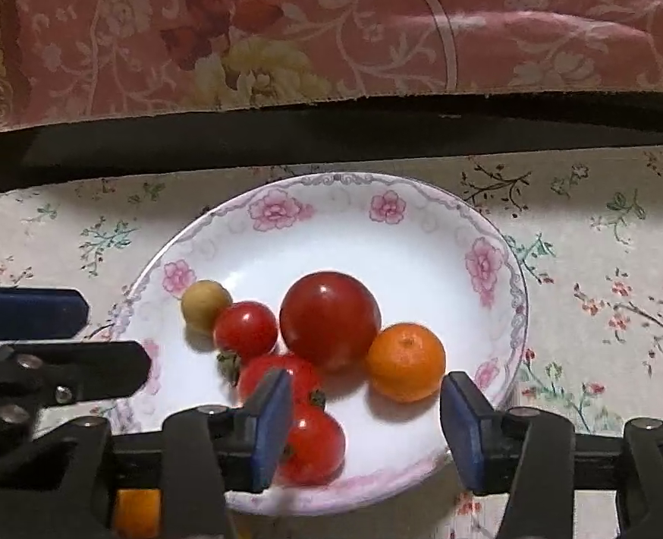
Question: distance from camera to the pale yellow-brown round fruit at (205, 305)? (in cm) Reply in plain English.
Answer: The depth is 26 cm.

Question: Please report the distance between the lens and the small tomato at (247, 332). (in cm) Reply in plain English.
Answer: Estimated at 24 cm.

Question: Pixel (309, 36) is further than pixel (21, 319) by how much? (in cm) Reply in plain English.
Answer: Depth difference is 12 cm.

Question: Between the mandarin at (406, 360) and the large tomato at (331, 321), what's the distance? (in cm) Reply in plain English.
Answer: Roughly 3 cm.

